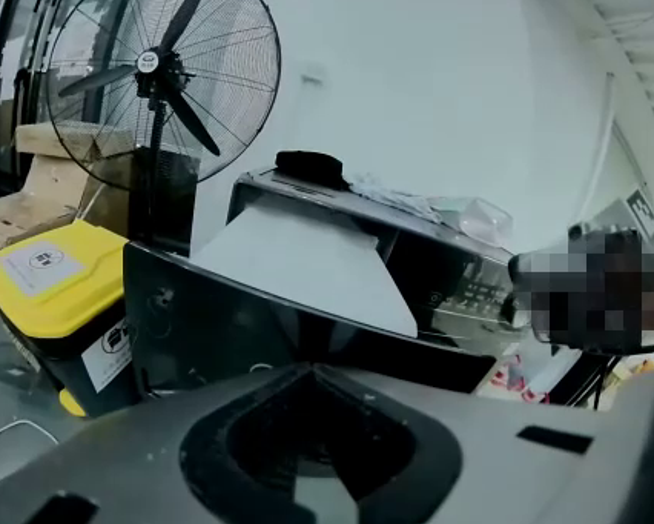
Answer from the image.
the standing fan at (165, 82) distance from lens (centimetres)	49
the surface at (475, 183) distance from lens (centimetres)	105
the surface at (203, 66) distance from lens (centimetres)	54
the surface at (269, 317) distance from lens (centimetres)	11
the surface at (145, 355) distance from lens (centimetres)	12
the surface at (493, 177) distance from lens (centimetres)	104
